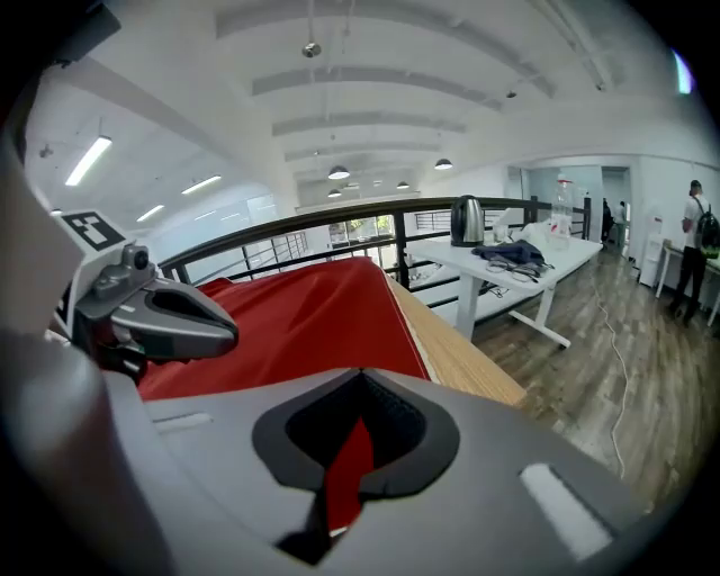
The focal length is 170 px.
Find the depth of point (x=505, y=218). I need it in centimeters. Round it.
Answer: About 290 cm
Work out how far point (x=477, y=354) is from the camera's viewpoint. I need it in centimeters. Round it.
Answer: About 18 cm
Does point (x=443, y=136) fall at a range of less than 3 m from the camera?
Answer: Nope
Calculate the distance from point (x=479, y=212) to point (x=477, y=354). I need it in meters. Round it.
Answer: About 0.69 m
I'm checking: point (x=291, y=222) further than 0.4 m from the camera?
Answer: Yep
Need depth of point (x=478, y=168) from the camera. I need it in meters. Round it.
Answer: About 4.01 m
